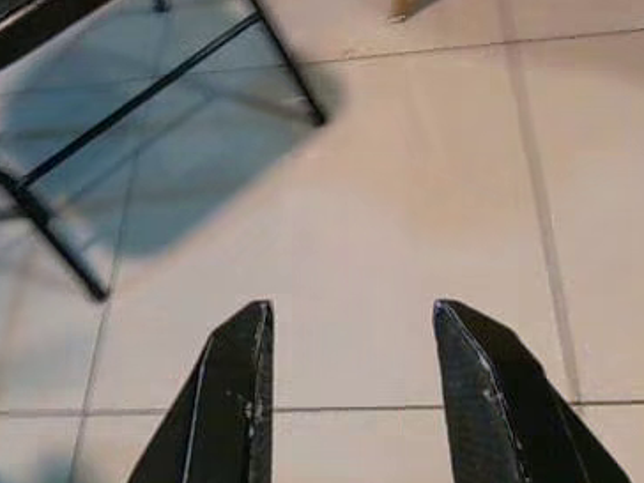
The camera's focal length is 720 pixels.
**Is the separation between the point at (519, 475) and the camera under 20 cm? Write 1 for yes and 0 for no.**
1

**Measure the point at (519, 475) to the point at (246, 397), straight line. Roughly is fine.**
3 cm

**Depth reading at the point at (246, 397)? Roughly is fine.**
9 cm

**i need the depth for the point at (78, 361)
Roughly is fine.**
91 cm

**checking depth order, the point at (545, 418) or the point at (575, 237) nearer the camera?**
the point at (545, 418)

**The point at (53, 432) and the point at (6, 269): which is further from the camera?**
the point at (6, 269)

